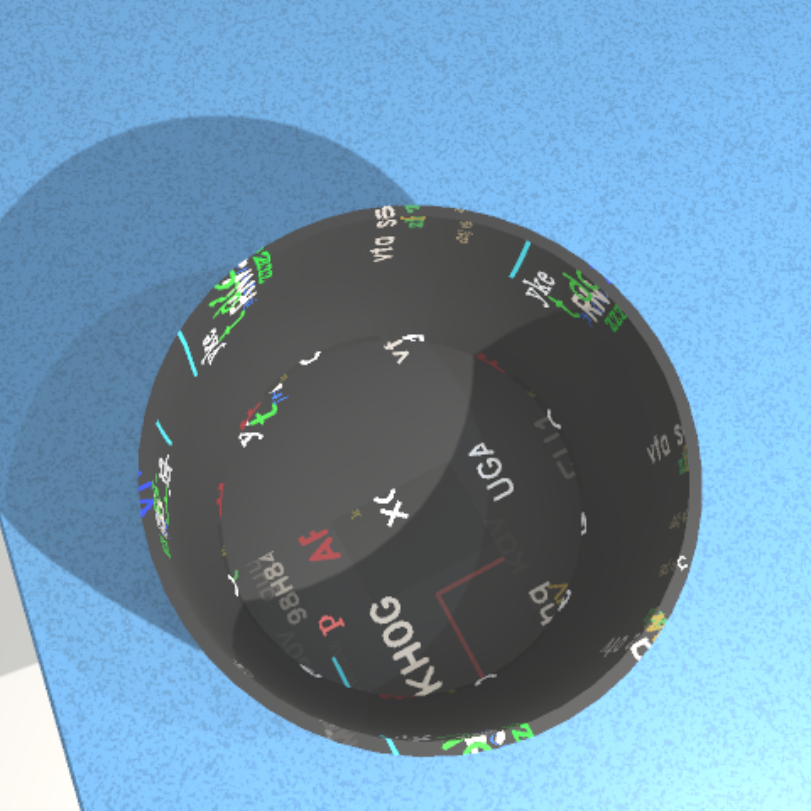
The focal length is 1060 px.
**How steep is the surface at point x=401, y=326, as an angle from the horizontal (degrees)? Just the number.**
64

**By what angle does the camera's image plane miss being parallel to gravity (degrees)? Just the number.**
73

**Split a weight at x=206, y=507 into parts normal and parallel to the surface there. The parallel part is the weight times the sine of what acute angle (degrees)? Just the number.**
66

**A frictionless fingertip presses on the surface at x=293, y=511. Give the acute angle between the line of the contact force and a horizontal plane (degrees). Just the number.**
90

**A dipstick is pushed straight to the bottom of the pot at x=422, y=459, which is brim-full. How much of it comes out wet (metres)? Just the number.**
0.089

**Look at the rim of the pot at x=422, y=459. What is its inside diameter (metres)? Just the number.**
0.190

